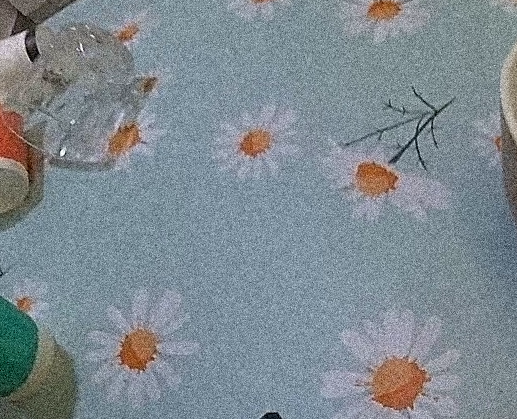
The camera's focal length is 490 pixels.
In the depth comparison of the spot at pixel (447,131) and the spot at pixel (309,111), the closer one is the spot at pixel (447,131).
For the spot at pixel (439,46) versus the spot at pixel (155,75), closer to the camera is the spot at pixel (439,46).
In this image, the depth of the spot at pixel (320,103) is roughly 28.0cm.
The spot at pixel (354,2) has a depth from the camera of 31.5cm.
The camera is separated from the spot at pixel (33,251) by 31.2cm.
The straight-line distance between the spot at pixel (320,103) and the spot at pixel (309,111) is 0.8cm.
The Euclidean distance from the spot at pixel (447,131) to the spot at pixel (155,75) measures 21.8cm.
